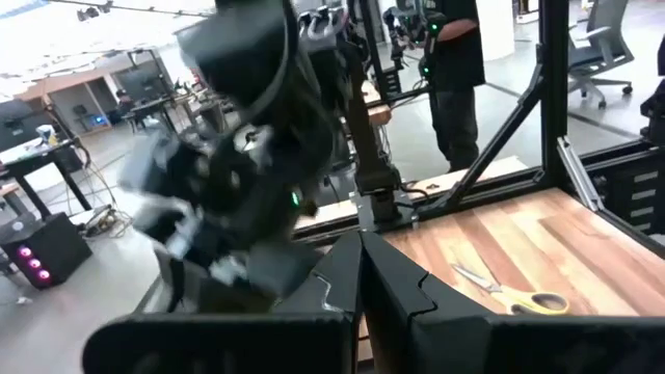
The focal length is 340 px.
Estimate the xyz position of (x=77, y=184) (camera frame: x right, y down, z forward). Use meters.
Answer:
(-3.211, -0.069, 4.148)

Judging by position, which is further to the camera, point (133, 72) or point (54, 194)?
point (133, 72)

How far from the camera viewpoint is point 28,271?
2.893 m

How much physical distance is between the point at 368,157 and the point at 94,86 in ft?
18.172

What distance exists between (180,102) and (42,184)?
1980 millimetres

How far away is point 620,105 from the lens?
291.1 cm

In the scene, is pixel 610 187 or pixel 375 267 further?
pixel 610 187

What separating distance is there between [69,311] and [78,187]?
7.091 feet

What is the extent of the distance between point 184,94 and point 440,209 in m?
5.072

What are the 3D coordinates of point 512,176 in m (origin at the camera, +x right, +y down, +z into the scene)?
(0.402, -0.031, 0.757)

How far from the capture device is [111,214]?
150.68 inches

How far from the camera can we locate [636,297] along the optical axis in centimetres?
44.3

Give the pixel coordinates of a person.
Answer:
(456, 52)

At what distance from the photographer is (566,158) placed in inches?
25.73

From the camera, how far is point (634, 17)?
4365 millimetres

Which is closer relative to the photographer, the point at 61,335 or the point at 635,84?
the point at 61,335

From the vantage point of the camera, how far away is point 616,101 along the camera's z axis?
9.903 ft

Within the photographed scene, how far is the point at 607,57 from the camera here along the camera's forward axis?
292.5 centimetres
